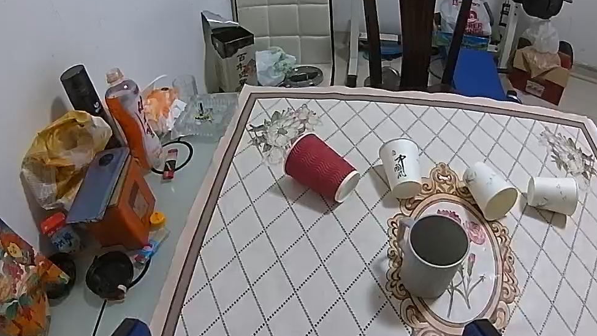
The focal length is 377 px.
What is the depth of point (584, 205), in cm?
59.6
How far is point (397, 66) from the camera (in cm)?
218.9
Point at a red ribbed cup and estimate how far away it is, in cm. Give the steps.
Position in the image: (320, 166)
Endpoints: (306, 188), (335, 151)
Span in the image = sqrt((335 - 306)^2 + (188 - 151)^2) = 47 px
Actual span ≈ 7.7 cm
Distance from the camera = focal length * actual span / span in the image = 377 * 7.7 / 47 = 61.8 cm
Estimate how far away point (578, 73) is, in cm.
220.2
